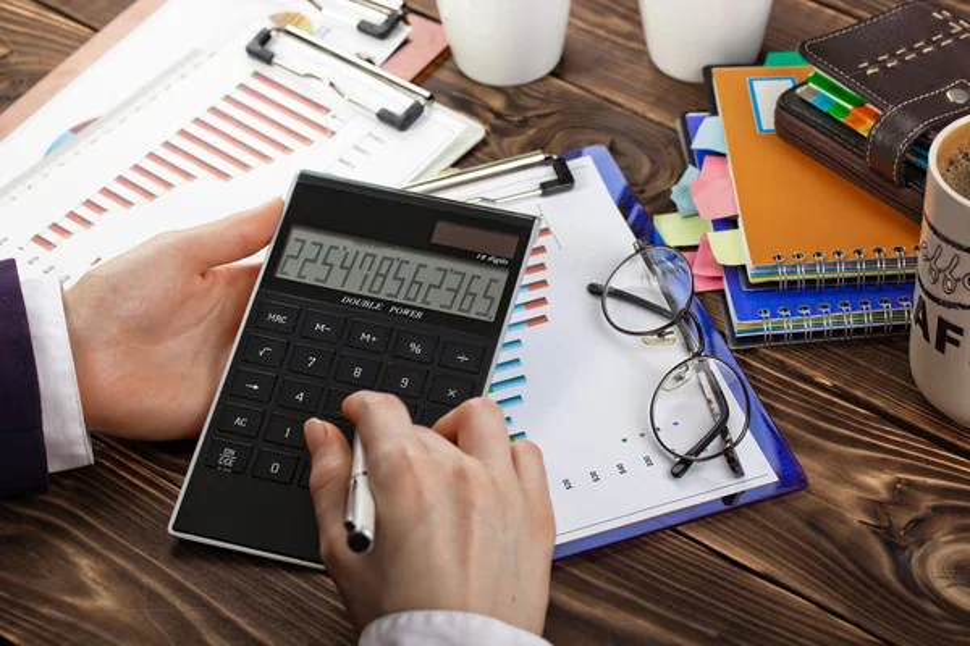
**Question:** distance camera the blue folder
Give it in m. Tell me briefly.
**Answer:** Roughly 0.948 meters.

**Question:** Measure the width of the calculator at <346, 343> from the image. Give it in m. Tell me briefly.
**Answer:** About 0.120 meters, judging by the image.

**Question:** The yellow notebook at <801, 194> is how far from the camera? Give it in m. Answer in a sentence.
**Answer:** The yellow notebook at <801, 194> sits about 0.983 meters away.

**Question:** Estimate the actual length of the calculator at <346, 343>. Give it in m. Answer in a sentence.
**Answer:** It measures roughly 0.229 meters.

